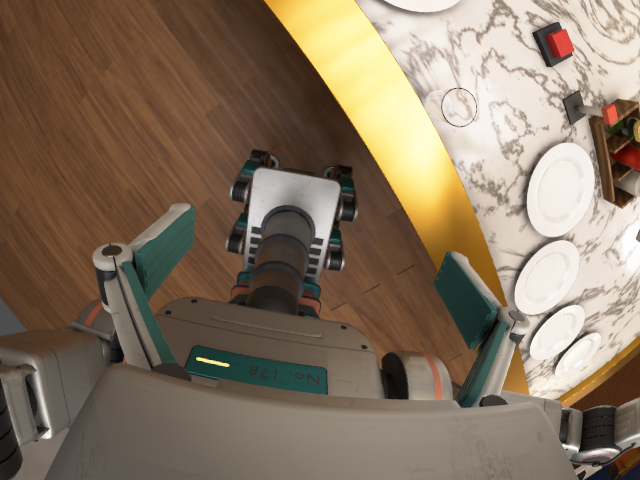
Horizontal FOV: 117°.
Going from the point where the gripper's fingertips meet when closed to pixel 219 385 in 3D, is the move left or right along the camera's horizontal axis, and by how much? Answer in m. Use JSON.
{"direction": "left", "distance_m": 0.021}

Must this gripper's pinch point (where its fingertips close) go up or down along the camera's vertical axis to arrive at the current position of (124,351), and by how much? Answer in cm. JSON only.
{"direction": "down", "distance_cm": 2.9}

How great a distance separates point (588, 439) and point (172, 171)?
6.256 ft

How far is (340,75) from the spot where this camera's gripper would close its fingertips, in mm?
465

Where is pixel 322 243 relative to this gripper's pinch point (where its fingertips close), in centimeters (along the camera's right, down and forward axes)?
(0.8, 0.9, 95.4)

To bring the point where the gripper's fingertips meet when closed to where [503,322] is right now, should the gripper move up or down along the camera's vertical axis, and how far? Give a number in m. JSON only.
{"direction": "down", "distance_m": 0.031}

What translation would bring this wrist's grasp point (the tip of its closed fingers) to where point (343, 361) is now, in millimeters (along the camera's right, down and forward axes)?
(37, 194, 309)

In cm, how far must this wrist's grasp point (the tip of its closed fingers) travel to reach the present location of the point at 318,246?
96.4

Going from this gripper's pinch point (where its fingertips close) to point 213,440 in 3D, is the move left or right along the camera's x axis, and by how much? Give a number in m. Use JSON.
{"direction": "left", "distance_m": 0.017}

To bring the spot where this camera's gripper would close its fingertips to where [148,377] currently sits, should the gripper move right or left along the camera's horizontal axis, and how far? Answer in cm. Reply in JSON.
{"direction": "left", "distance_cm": 3.1}

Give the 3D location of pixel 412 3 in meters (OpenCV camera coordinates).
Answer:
(0.180, -0.461, 0.468)

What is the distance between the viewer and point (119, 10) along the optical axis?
1131 mm

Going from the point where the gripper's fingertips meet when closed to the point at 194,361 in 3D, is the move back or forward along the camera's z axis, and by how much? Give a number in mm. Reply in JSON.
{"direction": "forward", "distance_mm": 239}

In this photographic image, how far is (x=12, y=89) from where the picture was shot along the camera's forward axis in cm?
122.8

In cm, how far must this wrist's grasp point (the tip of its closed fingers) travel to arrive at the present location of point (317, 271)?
101.6

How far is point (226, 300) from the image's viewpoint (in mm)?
1927

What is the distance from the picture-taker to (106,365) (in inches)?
14.70

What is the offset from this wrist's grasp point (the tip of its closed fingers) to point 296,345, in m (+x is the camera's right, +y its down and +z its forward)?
(-0.040, 0.170, 0.322)

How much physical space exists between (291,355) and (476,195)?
1.756 feet

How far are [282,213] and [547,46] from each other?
92.5 centimetres
